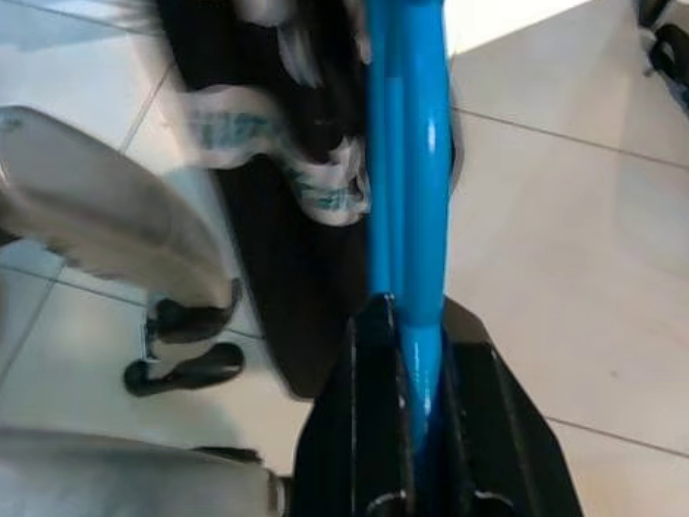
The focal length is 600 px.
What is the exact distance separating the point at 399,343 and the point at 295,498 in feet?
0.080

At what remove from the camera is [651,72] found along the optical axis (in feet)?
3.776

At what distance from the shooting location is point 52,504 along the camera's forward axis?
324mm

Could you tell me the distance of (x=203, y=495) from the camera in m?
0.428

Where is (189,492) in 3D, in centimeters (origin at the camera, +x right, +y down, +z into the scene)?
(-10.6, 16.1, 41.3)

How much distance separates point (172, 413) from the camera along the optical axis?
89.4 centimetres

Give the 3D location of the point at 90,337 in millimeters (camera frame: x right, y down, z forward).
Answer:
(-401, 125, 941)

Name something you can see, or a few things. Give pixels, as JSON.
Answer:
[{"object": "hanger", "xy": [409, 185]}]

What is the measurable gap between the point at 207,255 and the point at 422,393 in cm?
50.4

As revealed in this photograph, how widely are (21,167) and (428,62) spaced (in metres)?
0.373

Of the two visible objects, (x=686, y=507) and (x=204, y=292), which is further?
(x=686, y=507)

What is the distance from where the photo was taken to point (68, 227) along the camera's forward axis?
0.409m

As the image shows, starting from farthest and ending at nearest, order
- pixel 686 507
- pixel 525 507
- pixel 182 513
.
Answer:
pixel 686 507, pixel 182 513, pixel 525 507

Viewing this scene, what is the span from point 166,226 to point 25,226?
0.380 ft

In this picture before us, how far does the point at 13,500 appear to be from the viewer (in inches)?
12.29

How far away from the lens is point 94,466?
0.352m

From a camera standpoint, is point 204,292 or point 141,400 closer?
point 204,292

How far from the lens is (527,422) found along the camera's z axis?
7.5 centimetres
